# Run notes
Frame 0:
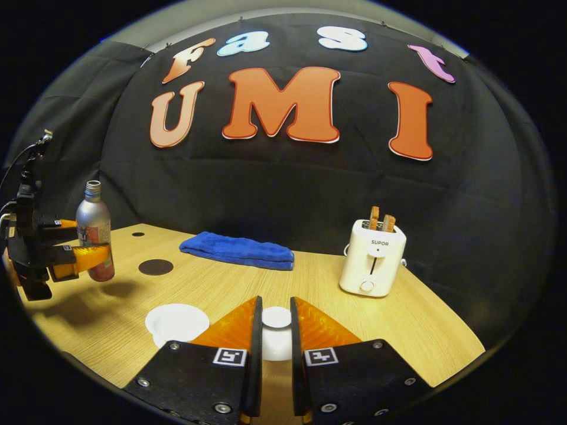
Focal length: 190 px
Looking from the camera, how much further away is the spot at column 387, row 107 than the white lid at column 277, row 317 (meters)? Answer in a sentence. The spot at column 387, row 107 is more remote from the camera than the white lid at column 277, row 317 by 0.303 meters.
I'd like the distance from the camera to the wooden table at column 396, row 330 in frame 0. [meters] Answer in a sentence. The wooden table at column 396, row 330 in frame 0 has a depth from the camera of 0.227 meters.
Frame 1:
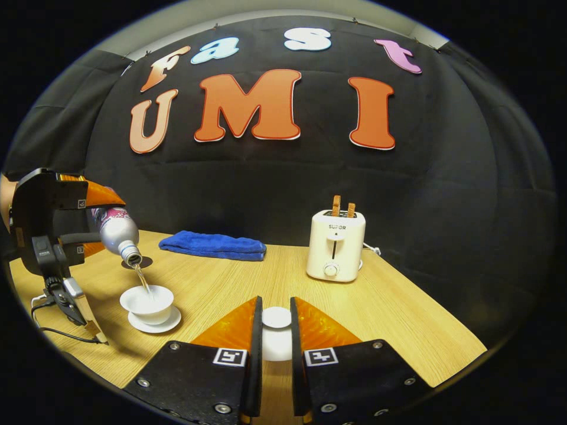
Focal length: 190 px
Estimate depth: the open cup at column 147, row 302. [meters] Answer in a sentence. Along the camera's viewing axis, the open cup at column 147, row 302 is 0.183 meters out.
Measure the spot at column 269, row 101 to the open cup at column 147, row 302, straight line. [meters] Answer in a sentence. The straight-line distance between the spot at column 269, row 101 and the open cup at column 147, row 302 is 0.648 meters.
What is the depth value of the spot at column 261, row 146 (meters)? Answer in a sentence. Along the camera's viewing axis, the spot at column 261, row 146 is 0.553 meters out.
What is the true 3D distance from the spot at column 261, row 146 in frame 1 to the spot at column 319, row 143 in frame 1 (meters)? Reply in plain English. Straight-line distance, the spot at column 261, row 146 in frame 1 to the spot at column 319, row 143 in frame 1: 0.178 meters.
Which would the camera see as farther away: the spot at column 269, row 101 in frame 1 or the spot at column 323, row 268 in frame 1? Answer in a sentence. Checking the spot at column 269, row 101 in frame 1 against the spot at column 323, row 268 in frame 1, the farther from the camera turns out to be the spot at column 269, row 101 in frame 1.
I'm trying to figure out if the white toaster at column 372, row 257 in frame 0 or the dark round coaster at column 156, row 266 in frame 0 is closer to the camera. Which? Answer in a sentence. Of the two, the white toaster at column 372, row 257 in frame 0 and the dark round coaster at column 156, row 266 in frame 0, the one nearest the camera is the white toaster.
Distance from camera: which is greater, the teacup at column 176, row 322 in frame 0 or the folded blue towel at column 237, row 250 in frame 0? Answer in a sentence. Of the teacup at column 176, row 322 in frame 0 and the folded blue towel at column 237, row 250 in frame 0, the camera is farther from the folded blue towel.
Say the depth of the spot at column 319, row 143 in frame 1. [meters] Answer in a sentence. The distance from the camera to the spot at column 319, row 143 in frame 1 is 0.529 meters.
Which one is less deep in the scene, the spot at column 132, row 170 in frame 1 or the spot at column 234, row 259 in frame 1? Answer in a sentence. Weighing the spot at column 132, row 170 in frame 1 against the spot at column 234, row 259 in frame 1 for camera distance, the nearer is the spot at column 234, row 259 in frame 1.
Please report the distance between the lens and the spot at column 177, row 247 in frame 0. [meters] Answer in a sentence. The spot at column 177, row 247 in frame 0 has a depth from the camera of 0.553 meters.
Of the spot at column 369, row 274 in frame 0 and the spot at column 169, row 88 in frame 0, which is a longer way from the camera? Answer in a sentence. Of the spot at column 369, row 274 in frame 0 and the spot at column 169, row 88 in frame 0, the one farther from the camera is the spot at column 169, row 88 in frame 0.
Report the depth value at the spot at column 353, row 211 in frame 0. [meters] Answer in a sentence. The estimated depth of the spot at column 353, row 211 in frame 0 from the camera is 0.547 meters.
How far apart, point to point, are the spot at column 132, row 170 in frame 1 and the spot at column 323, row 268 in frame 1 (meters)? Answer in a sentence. The vector from the spot at column 132, row 170 in frame 1 to the spot at column 323, row 268 in frame 1 has a length of 0.854 meters.
